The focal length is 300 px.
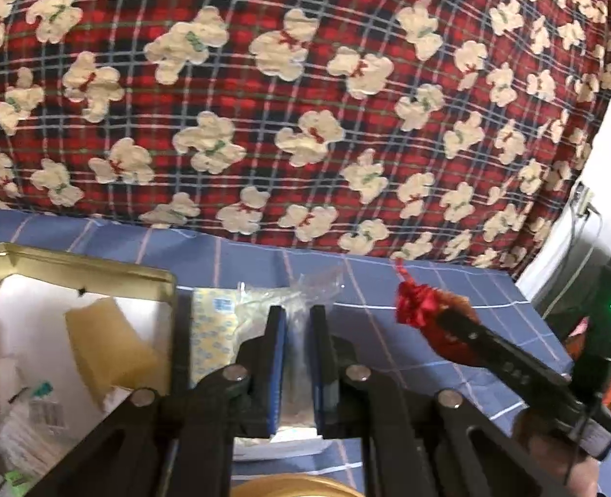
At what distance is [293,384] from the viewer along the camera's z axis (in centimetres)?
11.1

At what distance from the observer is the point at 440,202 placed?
0.438m

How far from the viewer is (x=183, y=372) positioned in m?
0.171

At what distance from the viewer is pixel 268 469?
0.166 m

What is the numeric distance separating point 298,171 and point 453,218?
28.8cm

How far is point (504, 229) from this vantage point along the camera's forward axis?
509mm

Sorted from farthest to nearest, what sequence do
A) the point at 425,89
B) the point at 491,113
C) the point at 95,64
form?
the point at 491,113 → the point at 425,89 → the point at 95,64

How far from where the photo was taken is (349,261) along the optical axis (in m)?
0.425

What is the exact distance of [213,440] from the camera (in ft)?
0.177

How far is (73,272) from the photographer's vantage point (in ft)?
0.690

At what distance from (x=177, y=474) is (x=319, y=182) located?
0.348m

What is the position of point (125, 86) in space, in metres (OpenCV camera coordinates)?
(-0.175, -0.157, 0.219)

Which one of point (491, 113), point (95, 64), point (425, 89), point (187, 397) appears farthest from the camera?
point (491, 113)

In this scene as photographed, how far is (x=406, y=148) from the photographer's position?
14.38 inches

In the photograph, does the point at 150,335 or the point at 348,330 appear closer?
the point at 150,335

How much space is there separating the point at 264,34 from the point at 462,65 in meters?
0.257

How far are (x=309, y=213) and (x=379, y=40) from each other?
23.7 centimetres

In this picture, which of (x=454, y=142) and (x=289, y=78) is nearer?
(x=289, y=78)

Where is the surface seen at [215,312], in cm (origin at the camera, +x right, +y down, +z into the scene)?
(-6.6, 4.7, 20.8)

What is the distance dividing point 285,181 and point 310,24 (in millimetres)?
185

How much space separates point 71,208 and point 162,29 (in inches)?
9.47

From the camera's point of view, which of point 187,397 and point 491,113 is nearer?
point 187,397

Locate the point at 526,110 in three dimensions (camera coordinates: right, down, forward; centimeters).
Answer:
(37.3, -22.6, 35.5)
